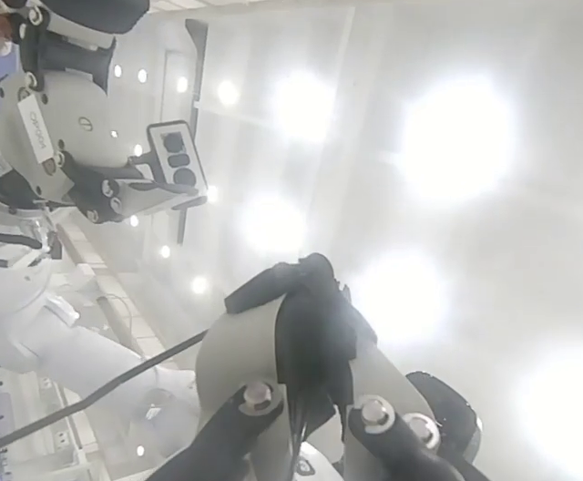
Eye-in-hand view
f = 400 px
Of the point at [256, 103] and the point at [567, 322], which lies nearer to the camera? The point at [567, 322]
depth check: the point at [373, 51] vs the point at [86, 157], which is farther The point at [373, 51]
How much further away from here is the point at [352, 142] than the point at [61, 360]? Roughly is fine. 3.1 metres
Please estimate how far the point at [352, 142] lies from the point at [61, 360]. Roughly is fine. 3.3 metres
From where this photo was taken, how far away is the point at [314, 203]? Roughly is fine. 3.9 metres
